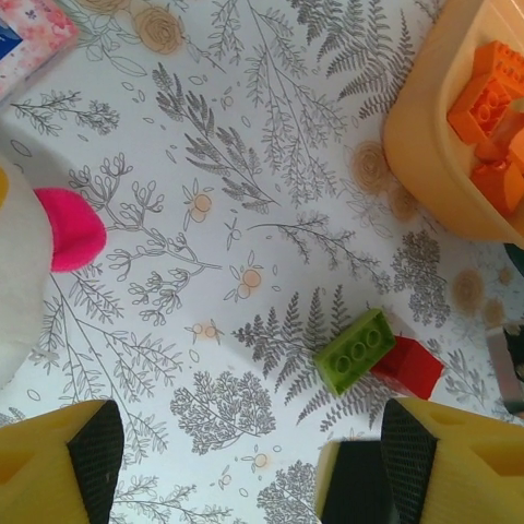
If the picture were mirrored vertically, on which side of the light green lego at x=362, y=344 would the orange lego at x=500, y=182 show up, left or right?
1. left
2. right
2
Looking from the camera, where would a wedge on the orange lego at x=500, y=182 stop it from drifting sideways into the light green lego at x=362, y=344, right or left?
1. left
2. right
1
